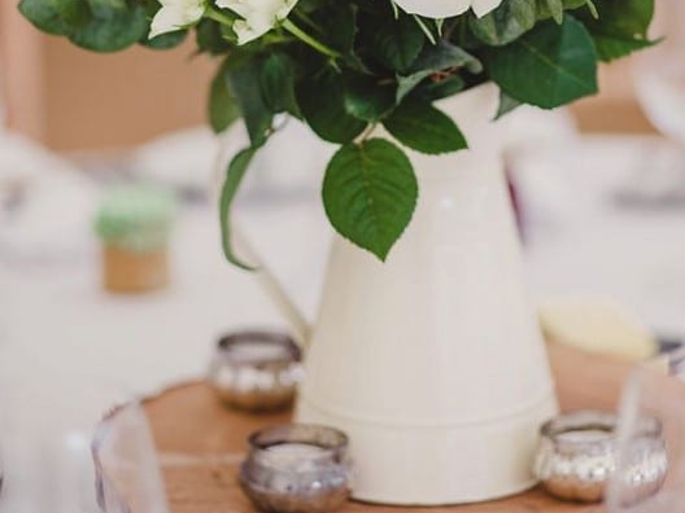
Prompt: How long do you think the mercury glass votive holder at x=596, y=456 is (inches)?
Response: About 2.6 in

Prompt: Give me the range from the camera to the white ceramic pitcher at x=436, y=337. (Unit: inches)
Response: About 43.1 in

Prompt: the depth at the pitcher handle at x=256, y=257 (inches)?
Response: About 45.2 in

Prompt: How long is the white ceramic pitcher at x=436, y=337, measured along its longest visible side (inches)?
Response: About 8.5 in

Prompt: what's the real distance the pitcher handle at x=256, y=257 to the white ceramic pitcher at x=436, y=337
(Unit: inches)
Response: About 4.6 in

